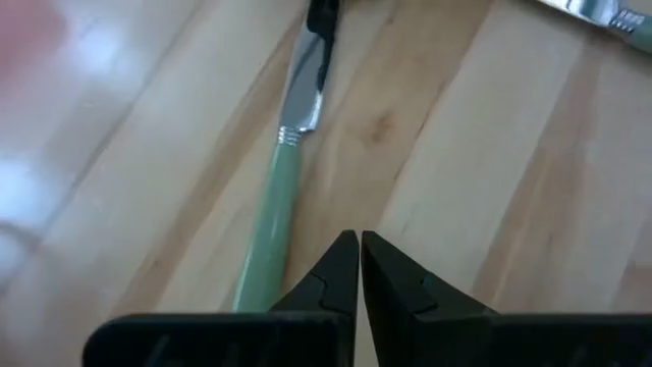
Q: camera to the spot at pixel (x=604, y=200) distance pls
[centimetres] Number only.
A: 13.0
Q: Estimate the distance between the camera and the spot at pixel (x=48, y=142). [centimetres] Number only.
A: 17.5
Q: I need to know if the spot at pixel (x=281, y=284) is closer than 30cm to the camera.
A: yes
Q: Figure out whether the spot at pixel (x=222, y=53) or the spot at pixel (x=196, y=276) is nearer the camera.
A: spot at pixel (x=196, y=276)
